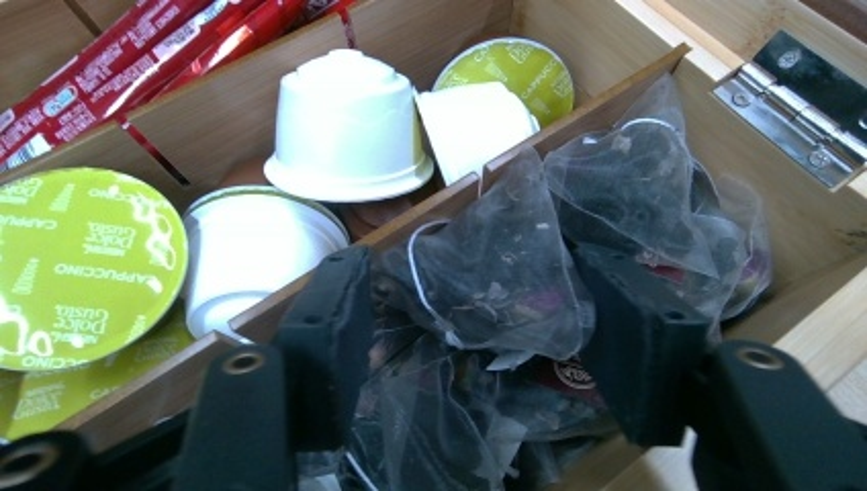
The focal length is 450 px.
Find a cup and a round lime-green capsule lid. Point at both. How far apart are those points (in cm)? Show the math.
Cup: pixel (348, 158), depth ≈ 12.0 cm
Round lime-green capsule lid: pixel (90, 226), depth ≈ 11.1 cm
Difference across the image ≈ 6.6 cm
Depth difference = 12.0 - 11.1 = 0.9 cm
Distance = sqrt(difference across the image^2 + depth difference^2) = sqrt(6.6^2 + 0.9^2) = 6.7 cm
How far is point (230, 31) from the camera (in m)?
0.138
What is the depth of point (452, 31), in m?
0.158
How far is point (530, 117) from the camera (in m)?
0.133
